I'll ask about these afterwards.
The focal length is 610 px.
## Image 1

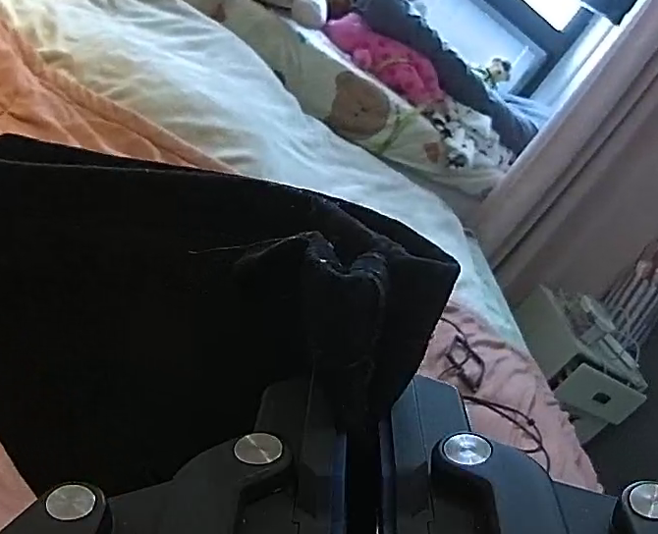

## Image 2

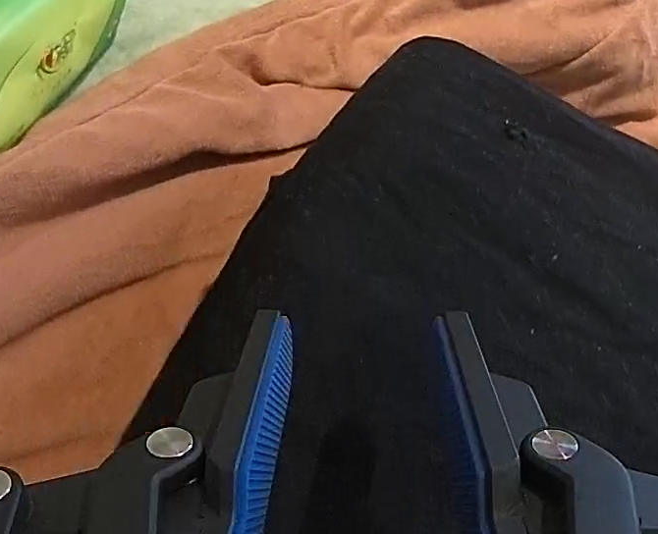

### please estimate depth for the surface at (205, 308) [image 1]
0.119m

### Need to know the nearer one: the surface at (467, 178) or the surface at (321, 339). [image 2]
The surface at (321, 339)

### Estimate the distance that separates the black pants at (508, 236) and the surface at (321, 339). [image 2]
0.078m

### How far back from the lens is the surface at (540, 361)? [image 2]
0.185m

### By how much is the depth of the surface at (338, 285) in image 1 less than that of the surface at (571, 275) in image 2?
0.107m

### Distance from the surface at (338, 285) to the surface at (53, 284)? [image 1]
0.067m

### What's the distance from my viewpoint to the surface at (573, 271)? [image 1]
1.932m

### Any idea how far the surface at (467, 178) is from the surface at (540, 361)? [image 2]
0.071m

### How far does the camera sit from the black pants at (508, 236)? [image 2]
0.204m

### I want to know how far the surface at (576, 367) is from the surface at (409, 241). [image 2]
0.070m

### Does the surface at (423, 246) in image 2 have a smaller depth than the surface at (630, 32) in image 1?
Yes

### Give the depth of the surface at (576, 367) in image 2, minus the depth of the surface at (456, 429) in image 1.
0.095m

